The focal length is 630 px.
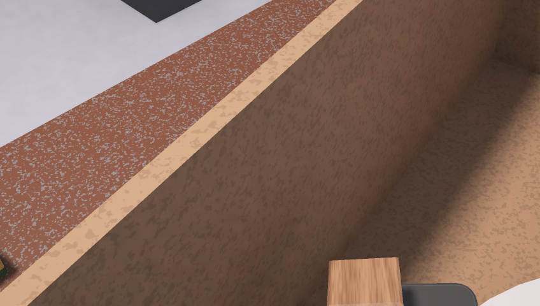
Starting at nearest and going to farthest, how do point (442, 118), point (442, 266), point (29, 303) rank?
1. point (29, 303)
2. point (442, 266)
3. point (442, 118)

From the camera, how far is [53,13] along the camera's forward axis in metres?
2.267

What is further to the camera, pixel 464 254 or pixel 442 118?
pixel 442 118

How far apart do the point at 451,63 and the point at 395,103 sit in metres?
0.107

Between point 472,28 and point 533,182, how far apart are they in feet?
0.450

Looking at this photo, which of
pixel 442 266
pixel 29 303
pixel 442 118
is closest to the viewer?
pixel 29 303

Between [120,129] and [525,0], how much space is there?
0.395 metres

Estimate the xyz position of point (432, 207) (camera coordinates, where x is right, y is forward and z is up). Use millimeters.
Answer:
(130, 505, -44)

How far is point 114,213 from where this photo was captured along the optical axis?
0.757ft

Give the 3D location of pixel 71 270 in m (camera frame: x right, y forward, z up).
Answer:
(-0.068, 0.216, -0.040)

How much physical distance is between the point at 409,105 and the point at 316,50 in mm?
181

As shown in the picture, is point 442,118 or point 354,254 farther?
point 442,118

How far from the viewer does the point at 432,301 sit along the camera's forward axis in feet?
1.164

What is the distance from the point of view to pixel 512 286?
0.451m

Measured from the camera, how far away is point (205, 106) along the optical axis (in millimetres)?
612

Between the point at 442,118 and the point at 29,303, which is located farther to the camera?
the point at 442,118

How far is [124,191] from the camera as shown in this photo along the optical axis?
0.238 m

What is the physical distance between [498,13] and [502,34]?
0.036m

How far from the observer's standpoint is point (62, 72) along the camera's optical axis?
2.009m

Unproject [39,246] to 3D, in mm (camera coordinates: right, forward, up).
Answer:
(-182, 499, -74)

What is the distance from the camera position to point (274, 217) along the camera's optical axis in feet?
1.120

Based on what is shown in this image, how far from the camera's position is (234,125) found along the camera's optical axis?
26.8cm

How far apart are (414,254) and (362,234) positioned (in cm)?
4.1
